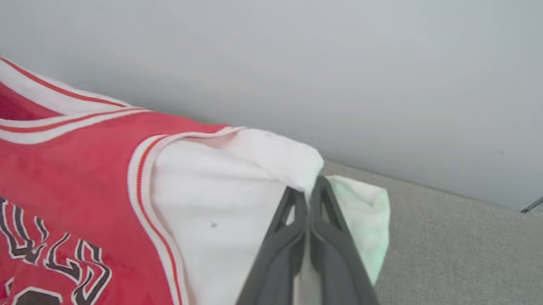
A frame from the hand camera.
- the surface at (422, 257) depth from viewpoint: 11.5in.
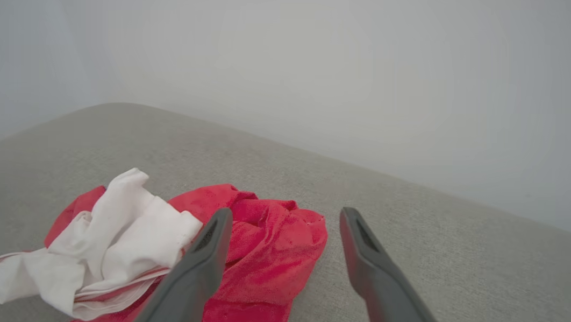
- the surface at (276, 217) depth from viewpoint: 7.4in.
